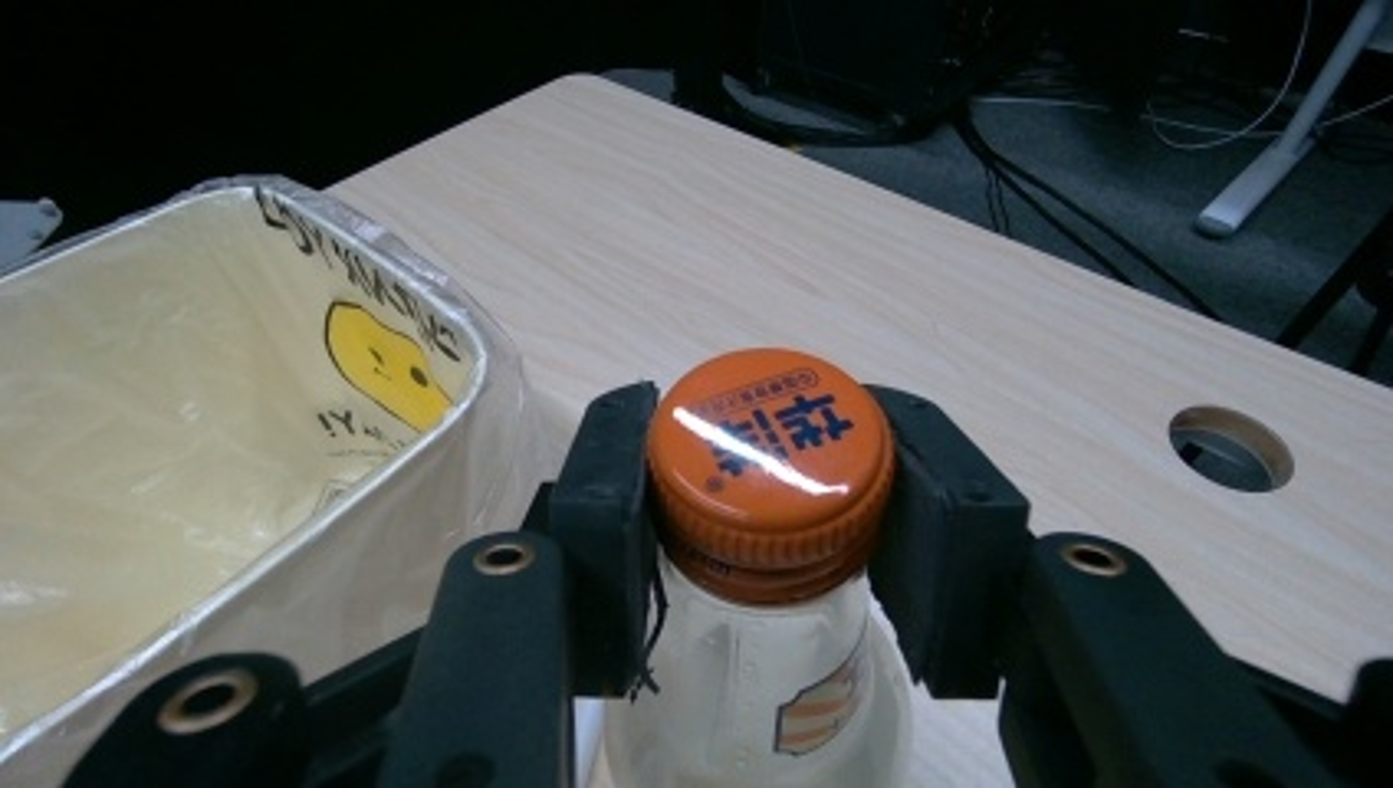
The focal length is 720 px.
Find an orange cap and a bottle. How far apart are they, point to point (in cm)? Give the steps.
Orange cap: pixel (770, 448), depth: about 8.2 cm
Bottle: pixel (770, 707), depth: about 8.9 cm
Difference in the image plane: about 3.3 cm
Depth difference = 8.9 - 8.2 = 0.7 cm
Distance = sqrt(difference in the image plane^2 + depth difference^2) = sqrt(3.3^2 + 0.7^2) = 3.4 cm
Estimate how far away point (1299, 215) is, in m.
1.44
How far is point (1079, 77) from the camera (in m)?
1.87
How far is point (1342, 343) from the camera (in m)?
1.23
